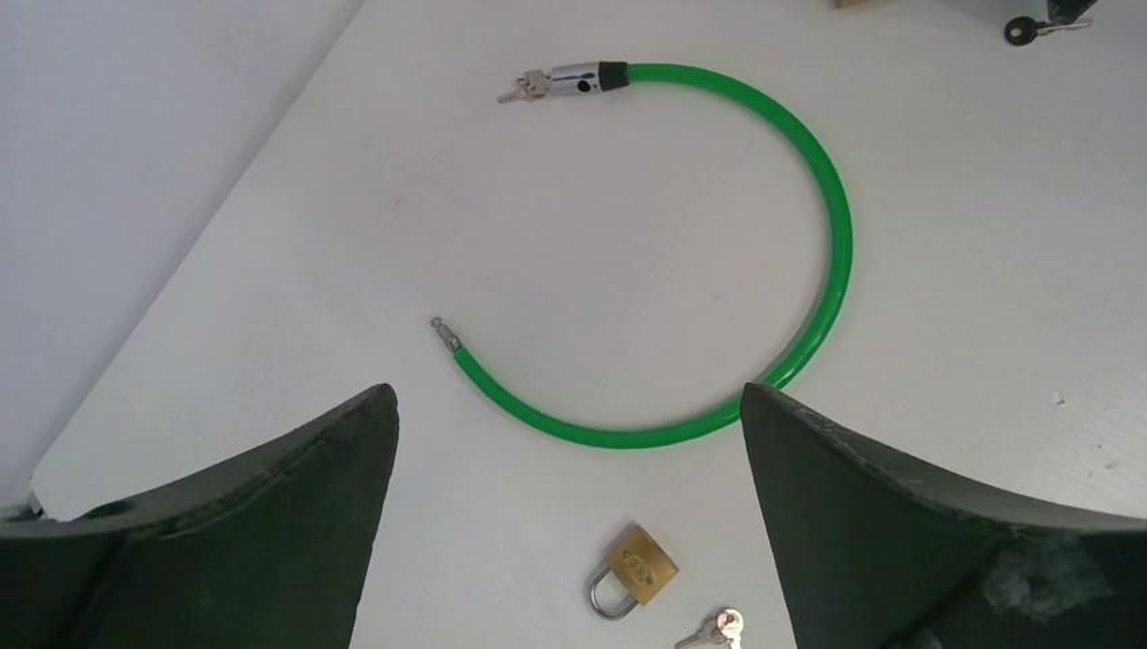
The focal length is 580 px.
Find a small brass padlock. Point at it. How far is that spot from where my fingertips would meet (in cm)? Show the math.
Where the fingertips would meet: pixel (570, 395), depth ≈ 14.9 cm
Small brass padlock: pixel (639, 561), depth ≈ 36.0 cm
Ahead = object depth − fingertip depth = 36.0 − 14.9 = 21.1 cm
Right of the fingertips ≈ 4.0 cm
Down from the fingertips ≈ 12.9 cm
Total distance = √(ahead² + right² + down²) = √(21.1² + 4.0² + 12.9²) = 25.1 cm
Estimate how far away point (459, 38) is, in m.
0.502
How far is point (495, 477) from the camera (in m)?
0.414
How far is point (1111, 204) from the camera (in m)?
0.324
